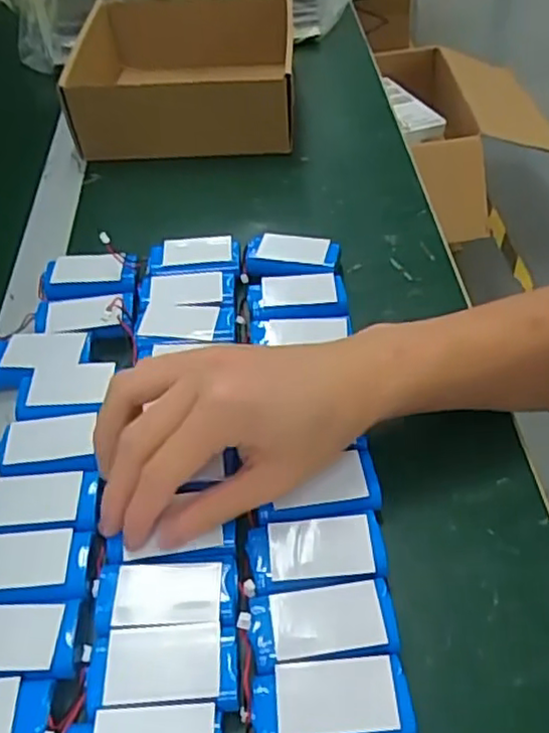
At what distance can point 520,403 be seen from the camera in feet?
1.246

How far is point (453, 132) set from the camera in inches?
56.13

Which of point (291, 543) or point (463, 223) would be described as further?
point (463, 223)

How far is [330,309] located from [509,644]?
230mm

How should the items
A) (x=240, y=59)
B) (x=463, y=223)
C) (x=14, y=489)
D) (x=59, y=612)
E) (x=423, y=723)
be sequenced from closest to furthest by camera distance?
(x=423, y=723)
(x=59, y=612)
(x=14, y=489)
(x=240, y=59)
(x=463, y=223)

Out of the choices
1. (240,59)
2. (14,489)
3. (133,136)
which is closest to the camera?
(14,489)

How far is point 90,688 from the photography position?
0.293 m

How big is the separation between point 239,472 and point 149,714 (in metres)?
0.113

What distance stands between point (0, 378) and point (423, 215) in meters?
0.338

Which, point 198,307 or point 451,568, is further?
point 198,307

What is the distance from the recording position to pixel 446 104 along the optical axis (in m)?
1.476

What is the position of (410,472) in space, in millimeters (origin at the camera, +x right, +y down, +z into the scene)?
(79, 62, 381)

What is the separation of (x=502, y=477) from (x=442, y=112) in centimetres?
126.4

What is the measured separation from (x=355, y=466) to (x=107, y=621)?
0.481 ft

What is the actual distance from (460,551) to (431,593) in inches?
1.15

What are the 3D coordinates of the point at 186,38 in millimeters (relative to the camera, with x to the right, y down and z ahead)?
(-90, -338, 707)

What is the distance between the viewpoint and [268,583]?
1.039ft

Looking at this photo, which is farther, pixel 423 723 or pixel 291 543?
pixel 291 543

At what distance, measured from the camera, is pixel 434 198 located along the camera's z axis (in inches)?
59.04

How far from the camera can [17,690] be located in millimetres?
289

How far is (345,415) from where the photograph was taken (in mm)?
326

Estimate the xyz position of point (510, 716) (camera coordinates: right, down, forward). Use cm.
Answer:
(10.5, 15.5, 28.7)

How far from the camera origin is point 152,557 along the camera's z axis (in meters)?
0.328
